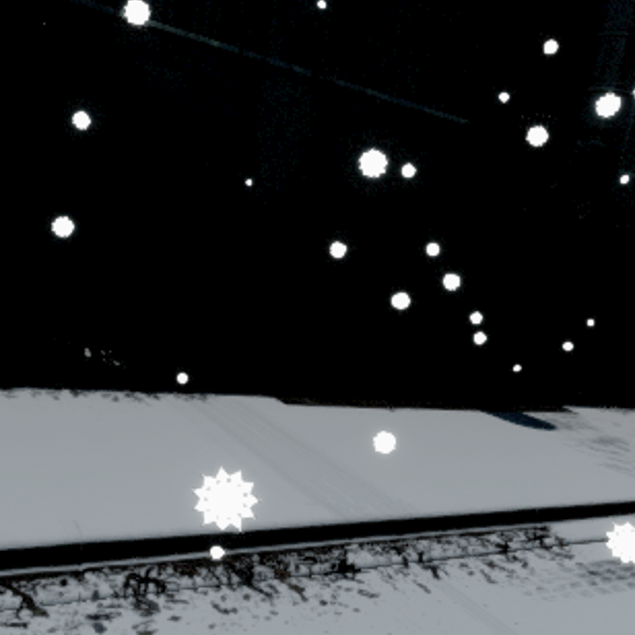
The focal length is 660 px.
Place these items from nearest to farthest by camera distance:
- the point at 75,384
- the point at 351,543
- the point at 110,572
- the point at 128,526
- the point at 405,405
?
1. the point at 110,572
2. the point at 128,526
3. the point at 351,543
4. the point at 75,384
5. the point at 405,405

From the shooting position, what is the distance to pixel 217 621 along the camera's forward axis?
4.42m

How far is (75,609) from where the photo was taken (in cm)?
423

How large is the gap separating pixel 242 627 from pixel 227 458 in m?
2.82

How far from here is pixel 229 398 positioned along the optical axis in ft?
32.4

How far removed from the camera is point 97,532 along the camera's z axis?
477 centimetres

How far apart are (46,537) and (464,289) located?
9.57 metres

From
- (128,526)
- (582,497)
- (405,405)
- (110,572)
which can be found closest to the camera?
(110,572)

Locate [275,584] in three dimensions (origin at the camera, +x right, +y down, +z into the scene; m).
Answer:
(-0.35, 2.14, 5.09)

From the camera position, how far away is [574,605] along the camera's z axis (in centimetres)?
574

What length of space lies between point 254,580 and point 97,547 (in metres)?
1.25

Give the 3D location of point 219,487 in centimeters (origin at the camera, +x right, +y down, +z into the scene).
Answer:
(-25, 43, 159)

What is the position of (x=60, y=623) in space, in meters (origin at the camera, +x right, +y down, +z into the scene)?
(-1.69, 2.01, 4.05)

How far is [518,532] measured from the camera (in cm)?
699

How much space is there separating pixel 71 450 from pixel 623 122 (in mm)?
9777

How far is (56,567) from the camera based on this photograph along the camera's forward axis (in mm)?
4576

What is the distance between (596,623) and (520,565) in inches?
38.1

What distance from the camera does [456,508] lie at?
22.2 feet

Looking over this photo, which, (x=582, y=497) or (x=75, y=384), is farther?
(x=75, y=384)

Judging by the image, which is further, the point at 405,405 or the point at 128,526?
the point at 405,405

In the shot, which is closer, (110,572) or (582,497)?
(110,572)

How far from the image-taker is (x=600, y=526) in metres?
7.67

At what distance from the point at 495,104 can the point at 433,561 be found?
8839 millimetres
